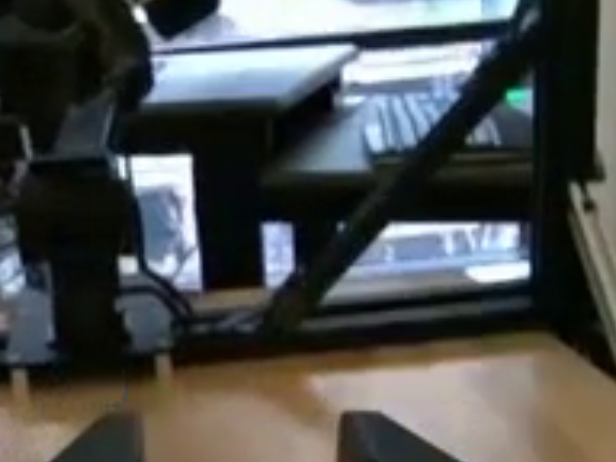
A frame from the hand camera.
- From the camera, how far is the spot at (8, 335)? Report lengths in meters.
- 0.785 m or so.
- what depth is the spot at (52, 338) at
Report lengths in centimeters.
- Approximately 76.7 cm.
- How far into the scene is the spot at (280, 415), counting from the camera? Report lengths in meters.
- About 0.686 m from the camera.
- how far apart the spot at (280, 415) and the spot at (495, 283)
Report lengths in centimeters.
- Best guess: 25.7 cm.
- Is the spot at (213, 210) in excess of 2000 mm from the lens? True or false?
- False.
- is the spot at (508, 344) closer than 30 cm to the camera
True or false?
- False.
